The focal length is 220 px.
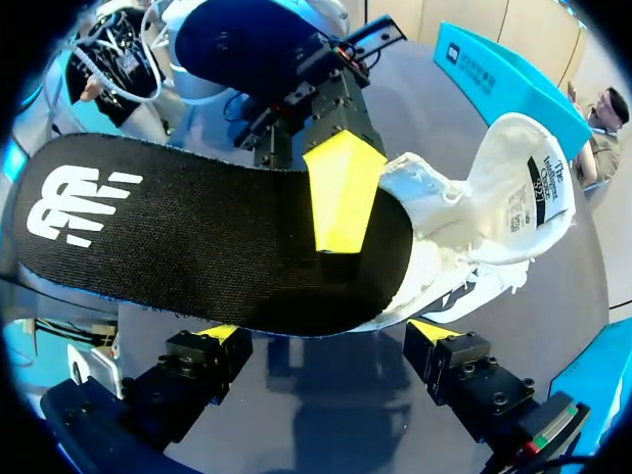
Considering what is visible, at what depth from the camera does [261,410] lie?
159mm

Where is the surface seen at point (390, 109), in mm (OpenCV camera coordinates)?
(117, -210, 292)

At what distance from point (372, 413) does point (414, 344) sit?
122 mm

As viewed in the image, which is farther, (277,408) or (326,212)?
(277,408)

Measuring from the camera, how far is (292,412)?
0.513ft

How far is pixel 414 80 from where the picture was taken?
33.5cm

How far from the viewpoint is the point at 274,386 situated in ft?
0.554

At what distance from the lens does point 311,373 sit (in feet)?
0.562

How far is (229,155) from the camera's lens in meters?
0.287

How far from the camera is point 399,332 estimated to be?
0.176m

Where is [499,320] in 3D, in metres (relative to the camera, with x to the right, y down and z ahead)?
(0.202, 0.091, 0.160)

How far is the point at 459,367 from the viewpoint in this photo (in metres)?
0.057

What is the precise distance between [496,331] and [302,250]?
0.237 meters

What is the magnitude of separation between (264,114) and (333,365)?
206 mm

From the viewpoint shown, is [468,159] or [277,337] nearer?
[277,337]
